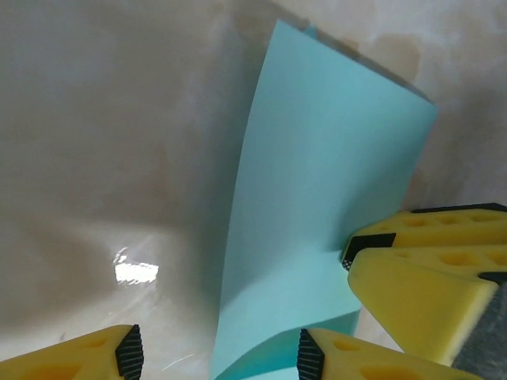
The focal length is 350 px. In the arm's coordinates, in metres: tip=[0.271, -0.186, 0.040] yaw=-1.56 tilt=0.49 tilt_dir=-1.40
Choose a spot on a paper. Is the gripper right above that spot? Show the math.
Paper: pixel (335, 138)
Spot straight below the gripper: (182, 290)
Gap right in the image ≈ 0.057 m
Gap up in the image ≈ 0.047 m
Image right, in the arm's axes = (cos(yaw), sin(yaw)) = (cos(-1.56), sin(-1.56)) = (0.011, -1.000)
Image up, in the arm's axes = (-sin(yaw), cos(yaw)) = (1.000, 0.011)
Move = gap right * image right + gap up * image up = 0.057 * (0.011, -1.000) + 0.047 * (1.000, 0.011) = (0.048, -0.056) m
Goal = tip + move = (0.271, -0.186) + (0.048, -0.056) = (0.319, -0.242) m
Distance to move = sqrt(0.048^2 + (-0.056)^2) = 0.074 m
Lined up (within 0.02 m)? 0.074 >= 0.02, so no
